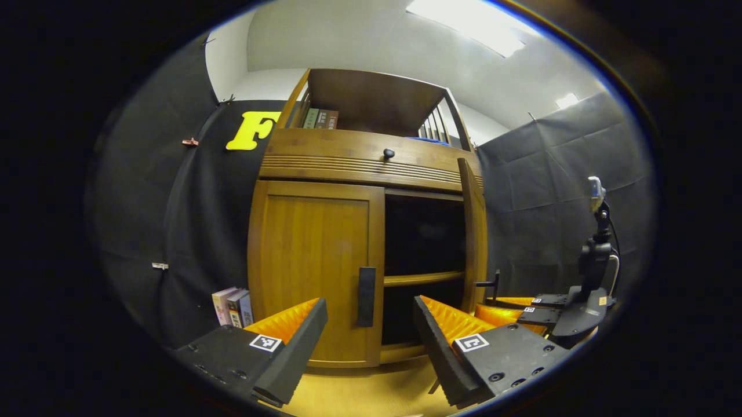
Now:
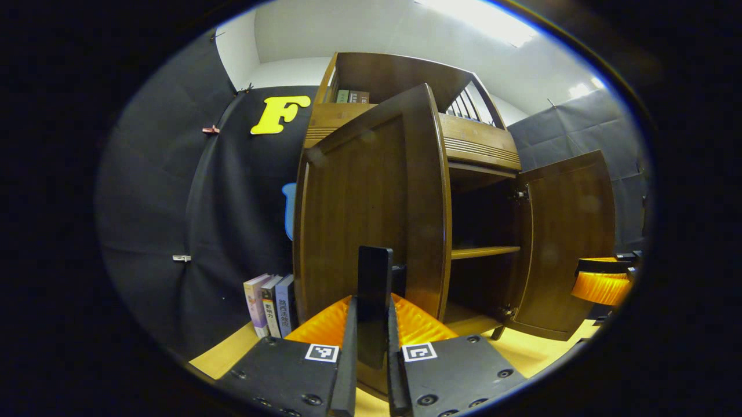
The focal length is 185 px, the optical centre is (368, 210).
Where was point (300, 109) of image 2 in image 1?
[275, 125]
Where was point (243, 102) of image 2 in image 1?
[222, 115]
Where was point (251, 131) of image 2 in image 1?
[227, 146]
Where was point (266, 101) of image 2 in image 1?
[244, 115]
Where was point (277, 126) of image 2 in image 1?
[251, 142]
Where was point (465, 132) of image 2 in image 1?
[423, 157]
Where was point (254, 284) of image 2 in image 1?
[222, 295]
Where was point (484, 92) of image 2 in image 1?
[455, 111]
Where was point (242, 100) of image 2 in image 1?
[222, 112]
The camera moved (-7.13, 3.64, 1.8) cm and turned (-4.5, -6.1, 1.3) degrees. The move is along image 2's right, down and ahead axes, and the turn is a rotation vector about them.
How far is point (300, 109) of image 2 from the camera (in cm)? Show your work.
Same point in image 1: (275, 125)
Lens distortion: too large to triangulate
Estimated depth: about 82.3 cm
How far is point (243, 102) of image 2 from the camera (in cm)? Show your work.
Same point in image 1: (222, 115)
Lens distortion: too large to triangulate
Estimated depth: about 74.3 cm
